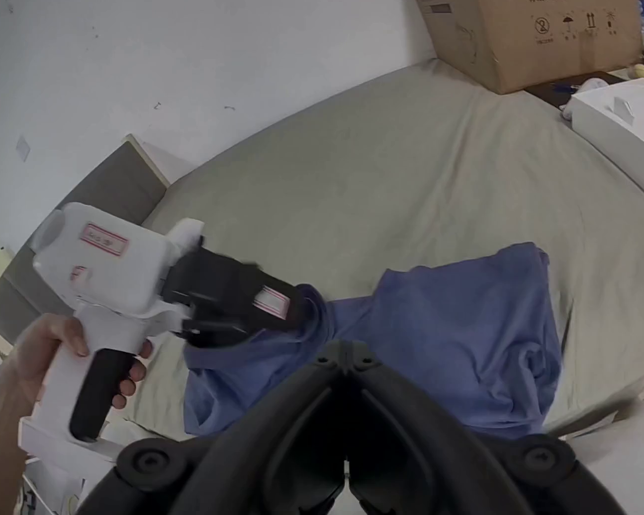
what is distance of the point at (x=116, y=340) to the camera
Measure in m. 0.170
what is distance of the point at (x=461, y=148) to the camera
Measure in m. 0.415
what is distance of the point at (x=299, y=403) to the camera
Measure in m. 0.074
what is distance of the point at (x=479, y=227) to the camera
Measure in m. 0.302
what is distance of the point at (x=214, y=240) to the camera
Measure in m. 0.615
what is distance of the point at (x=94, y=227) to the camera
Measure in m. 0.165
